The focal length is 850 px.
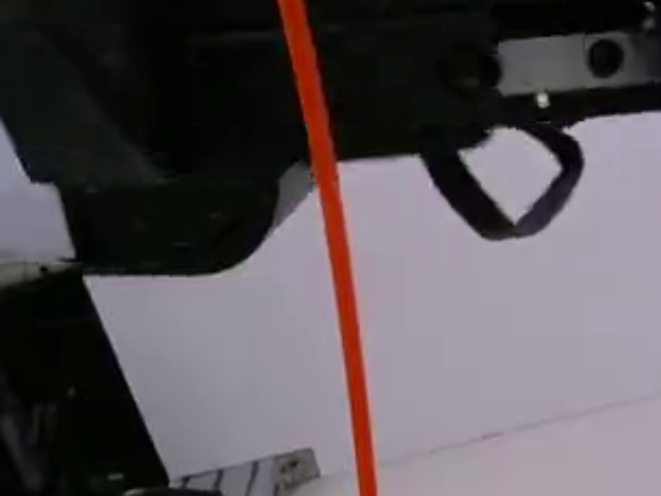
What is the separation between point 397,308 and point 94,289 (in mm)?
292

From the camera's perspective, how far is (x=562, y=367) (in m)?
0.822

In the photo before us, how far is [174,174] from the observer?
129 millimetres

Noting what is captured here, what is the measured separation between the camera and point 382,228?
0.790 metres

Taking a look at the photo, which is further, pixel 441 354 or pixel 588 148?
pixel 441 354

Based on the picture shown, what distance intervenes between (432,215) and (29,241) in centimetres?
56.5

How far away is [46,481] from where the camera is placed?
6.801ft

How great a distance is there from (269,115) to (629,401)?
30.89 inches

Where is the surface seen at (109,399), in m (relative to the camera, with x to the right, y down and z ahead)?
(-0.491, 0.339, 1.899)

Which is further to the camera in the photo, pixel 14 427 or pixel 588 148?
pixel 14 427

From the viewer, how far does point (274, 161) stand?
0.135 meters

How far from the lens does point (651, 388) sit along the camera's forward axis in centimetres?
82.3

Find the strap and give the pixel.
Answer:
(330, 245)

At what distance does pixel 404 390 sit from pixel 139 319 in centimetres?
26.8

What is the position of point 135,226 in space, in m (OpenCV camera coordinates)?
(-0.051, -0.005, 0.228)

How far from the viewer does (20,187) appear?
9.50 inches

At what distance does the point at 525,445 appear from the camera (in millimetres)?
815

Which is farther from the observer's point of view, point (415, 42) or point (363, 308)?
point (363, 308)
